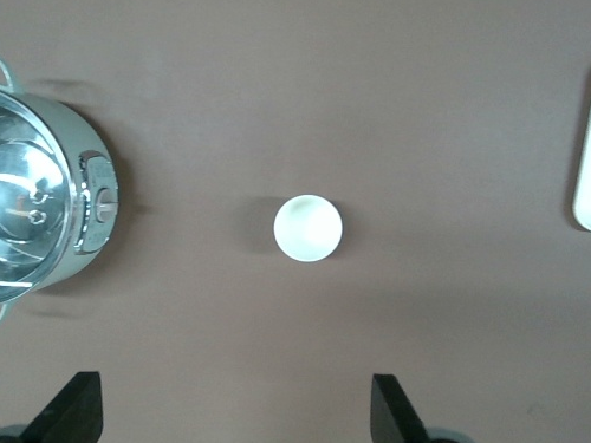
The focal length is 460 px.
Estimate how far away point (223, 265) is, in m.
0.623
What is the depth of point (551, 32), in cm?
56.3
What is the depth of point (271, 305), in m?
0.625
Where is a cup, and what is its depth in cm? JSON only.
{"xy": [306, 223], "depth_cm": 54.3}
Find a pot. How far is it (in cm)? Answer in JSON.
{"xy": [2, 196], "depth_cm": 52.7}
